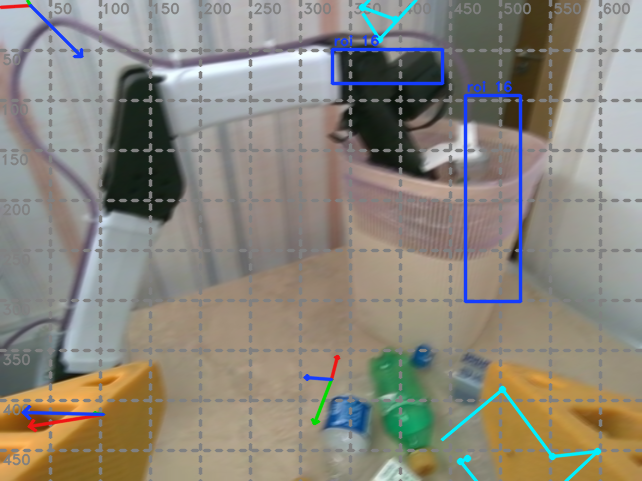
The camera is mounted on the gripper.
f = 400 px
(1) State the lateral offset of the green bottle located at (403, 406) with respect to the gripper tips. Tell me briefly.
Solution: About 10 cm to the right, I think.
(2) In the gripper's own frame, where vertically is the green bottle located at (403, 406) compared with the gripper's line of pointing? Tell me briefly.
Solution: That's 32 cm down, gripper frame.
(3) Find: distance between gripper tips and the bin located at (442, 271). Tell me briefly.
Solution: 43 cm from the fingertips.
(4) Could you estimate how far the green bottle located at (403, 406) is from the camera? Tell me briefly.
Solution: 47 cm from the camera.
